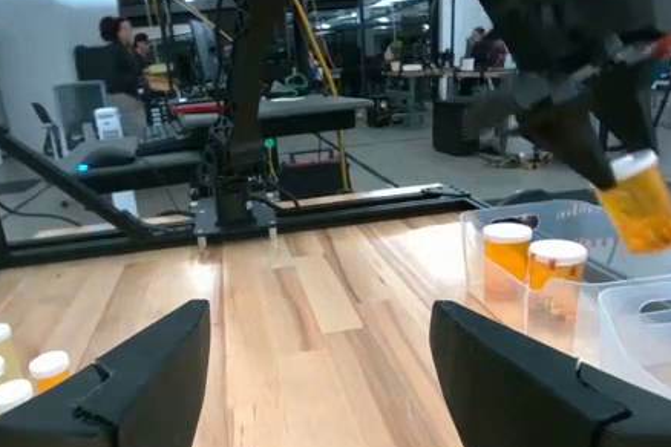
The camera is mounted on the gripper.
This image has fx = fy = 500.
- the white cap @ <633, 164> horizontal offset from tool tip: Right: 0.249 meters.
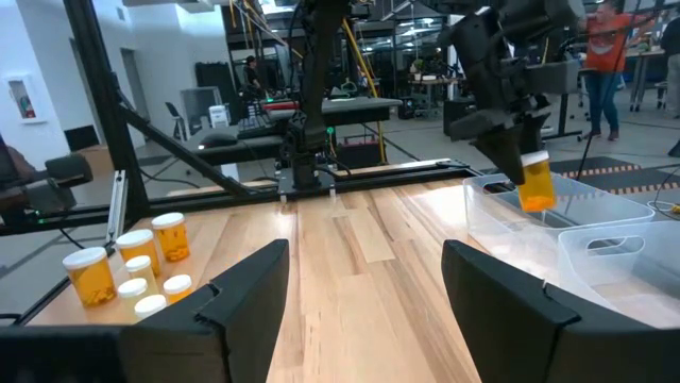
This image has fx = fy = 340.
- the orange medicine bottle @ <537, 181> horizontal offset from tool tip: Right: 0.239 meters.
